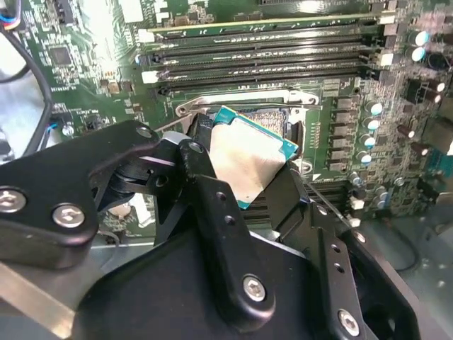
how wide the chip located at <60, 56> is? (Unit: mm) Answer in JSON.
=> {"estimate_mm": 13}
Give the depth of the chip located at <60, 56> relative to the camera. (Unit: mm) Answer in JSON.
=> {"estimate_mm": 184}
